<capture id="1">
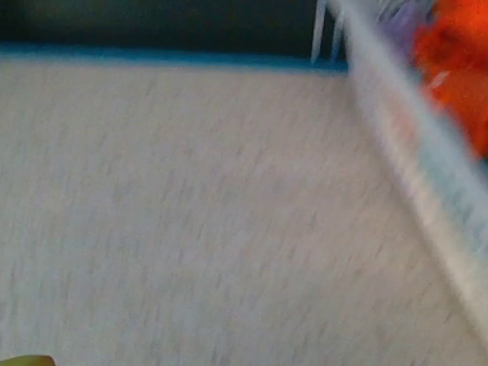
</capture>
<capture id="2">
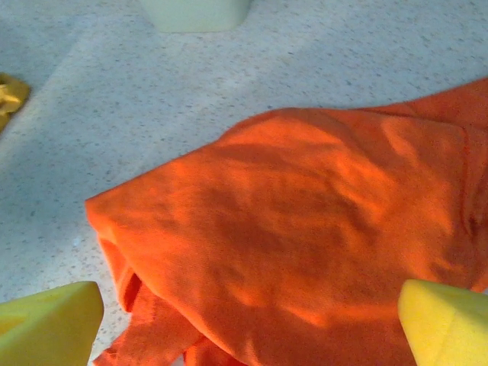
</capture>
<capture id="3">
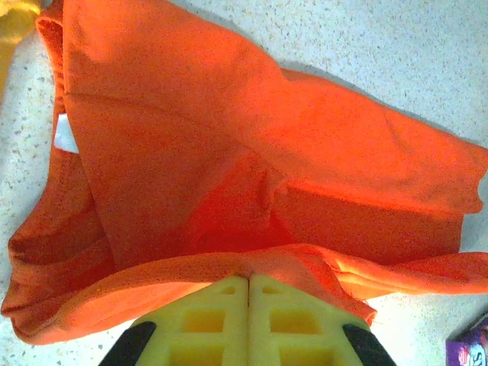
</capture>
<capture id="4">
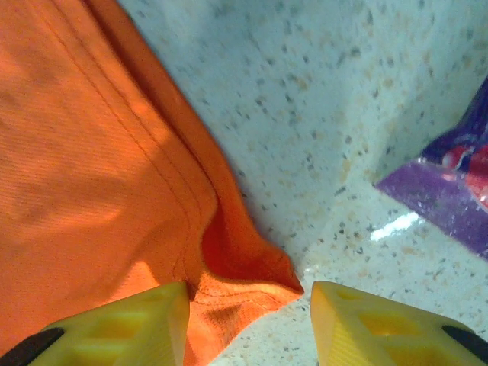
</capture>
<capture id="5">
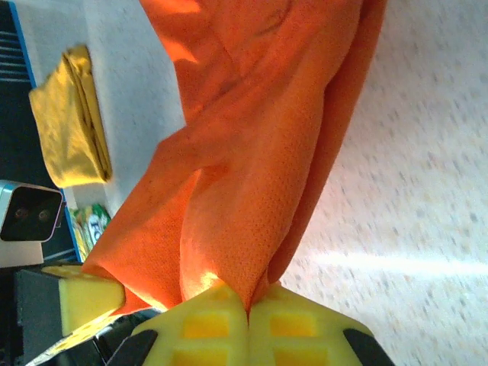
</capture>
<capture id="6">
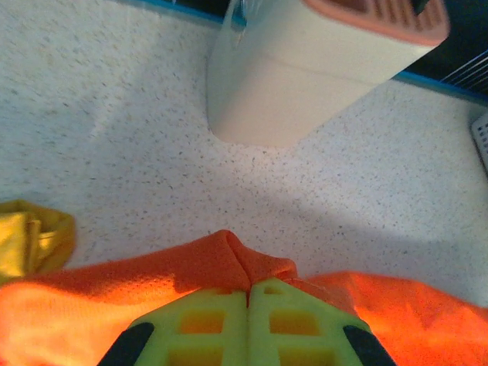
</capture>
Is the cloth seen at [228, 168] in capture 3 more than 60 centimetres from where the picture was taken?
no
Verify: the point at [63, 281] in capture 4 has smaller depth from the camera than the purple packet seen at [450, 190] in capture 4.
no
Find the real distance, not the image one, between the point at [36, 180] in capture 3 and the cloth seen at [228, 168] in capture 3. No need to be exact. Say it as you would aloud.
thirteen centimetres
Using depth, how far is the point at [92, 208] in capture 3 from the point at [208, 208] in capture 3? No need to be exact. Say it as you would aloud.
eight centimetres
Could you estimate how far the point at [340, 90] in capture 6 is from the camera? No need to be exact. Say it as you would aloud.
twenty-five centimetres
